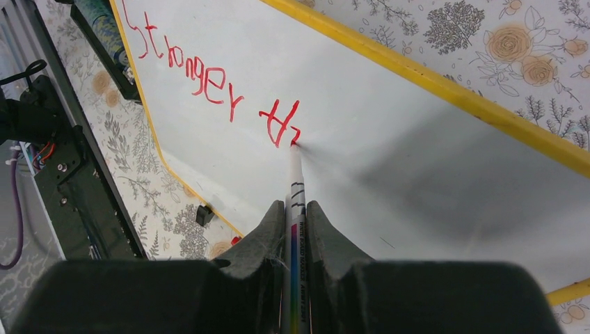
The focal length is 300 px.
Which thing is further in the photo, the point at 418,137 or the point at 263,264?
the point at 418,137

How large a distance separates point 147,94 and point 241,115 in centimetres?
14.6

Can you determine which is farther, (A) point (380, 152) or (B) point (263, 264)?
(A) point (380, 152)

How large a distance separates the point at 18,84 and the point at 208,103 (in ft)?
1.80

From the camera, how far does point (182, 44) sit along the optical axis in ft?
0.69

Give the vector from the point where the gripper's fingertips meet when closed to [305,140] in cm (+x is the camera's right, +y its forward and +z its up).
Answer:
(0.5, 3.3, 3.7)

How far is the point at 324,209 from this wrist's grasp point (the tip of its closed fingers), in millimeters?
67

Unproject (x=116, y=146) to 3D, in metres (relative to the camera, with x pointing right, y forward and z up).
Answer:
(-0.285, 0.468, 0.038)

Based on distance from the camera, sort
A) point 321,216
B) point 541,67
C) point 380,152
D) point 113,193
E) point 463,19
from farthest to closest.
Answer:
1. point 113,193
2. point 463,19
3. point 541,67
4. point 380,152
5. point 321,216

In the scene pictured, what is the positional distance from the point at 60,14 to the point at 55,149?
255 mm

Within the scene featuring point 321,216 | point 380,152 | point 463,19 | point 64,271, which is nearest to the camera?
point 64,271

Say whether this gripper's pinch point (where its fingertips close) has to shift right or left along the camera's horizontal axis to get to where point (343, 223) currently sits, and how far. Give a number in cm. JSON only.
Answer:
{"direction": "right", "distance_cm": 3.2}

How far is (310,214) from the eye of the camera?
121 mm

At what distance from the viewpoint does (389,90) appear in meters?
0.13

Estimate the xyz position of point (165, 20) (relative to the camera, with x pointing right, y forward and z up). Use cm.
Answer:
(-9.2, 20.7, 10.4)

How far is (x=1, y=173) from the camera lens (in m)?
0.54

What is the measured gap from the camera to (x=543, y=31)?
1.004 feet

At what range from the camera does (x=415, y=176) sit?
14.4cm

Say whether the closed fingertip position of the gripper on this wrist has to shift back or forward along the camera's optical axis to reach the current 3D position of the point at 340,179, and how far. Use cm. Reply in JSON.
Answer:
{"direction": "forward", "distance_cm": 3.3}

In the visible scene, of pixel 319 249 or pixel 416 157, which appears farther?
pixel 416 157

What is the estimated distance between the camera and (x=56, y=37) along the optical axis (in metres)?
0.54

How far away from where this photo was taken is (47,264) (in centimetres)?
48.5

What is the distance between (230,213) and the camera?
34.0 centimetres

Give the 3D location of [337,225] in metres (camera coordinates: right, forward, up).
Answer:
(0.028, 0.212, -0.039)

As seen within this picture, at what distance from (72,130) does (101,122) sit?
0.06 m

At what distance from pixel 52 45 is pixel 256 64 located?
1.948 feet

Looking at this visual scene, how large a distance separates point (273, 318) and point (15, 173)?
67.0 cm
